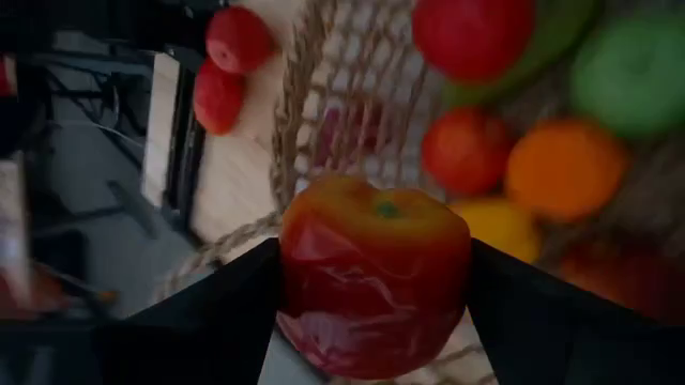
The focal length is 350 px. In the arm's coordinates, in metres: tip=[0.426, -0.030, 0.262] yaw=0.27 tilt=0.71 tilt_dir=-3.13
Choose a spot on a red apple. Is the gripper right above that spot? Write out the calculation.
Red apple: at (374, 272)
Spot straight below the gripper: (377, 256)
Offset right in the image ≈ 0.014 m
Offset up in the image ≈ 0.005 m (measured in the arm's xy plane; from this camera angle, the point appears below the landing spot)
Image right, in the arm's axes = (cos(yaw), sin(yaw)) = (cos(0.27), sin(0.27)) = (0.964, 0.267)
Image up, in the arm's axes = (-sin(yaw), cos(yaw)) = (-0.267, 0.964)
Move = offset right * image right + offset up * image up = 0.014 * (0.964, 0.267) + 0.005 * (-0.267, 0.964) = (0.012, 0.009) m
New position = tip + move = (0.426, -0.030) + (0.012, 0.009) = (0.438, -0.021) m
Distance to move = sqrt(0.012^2 + 0.009^2) = 0.015 m
Lined up (within 0.02 m)? 0.015 < 0.02, so yes
